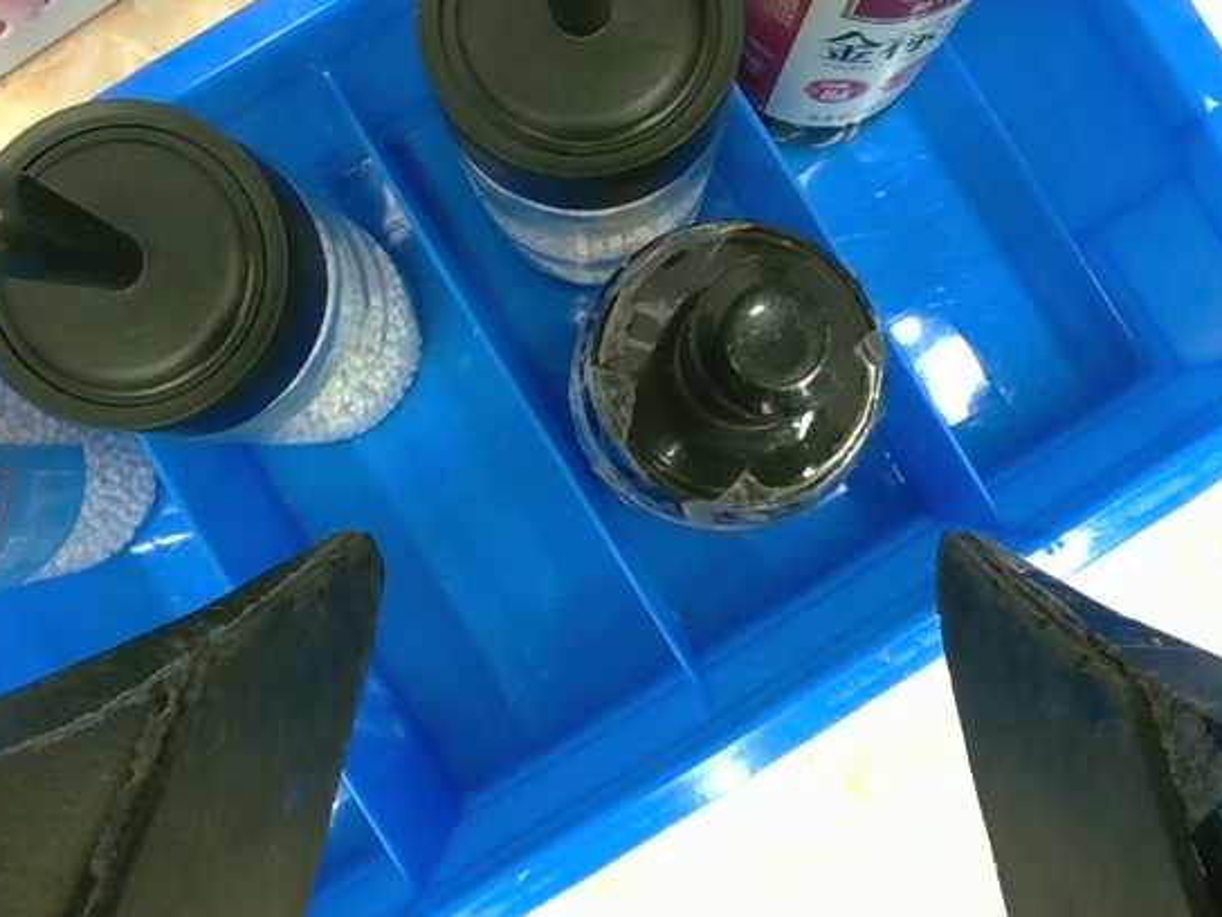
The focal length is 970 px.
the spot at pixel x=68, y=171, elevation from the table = 4.6 in
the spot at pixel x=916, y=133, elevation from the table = 0.0 in
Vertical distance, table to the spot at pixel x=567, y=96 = 4.5 in
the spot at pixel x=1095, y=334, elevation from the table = 0.0 in
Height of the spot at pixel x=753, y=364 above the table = 5.9 in
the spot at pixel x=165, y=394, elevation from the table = 4.5 in
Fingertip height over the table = 5.7 in
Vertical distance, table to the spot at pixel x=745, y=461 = 4.7 in
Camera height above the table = 11.5 in
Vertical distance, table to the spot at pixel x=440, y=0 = 4.5 in
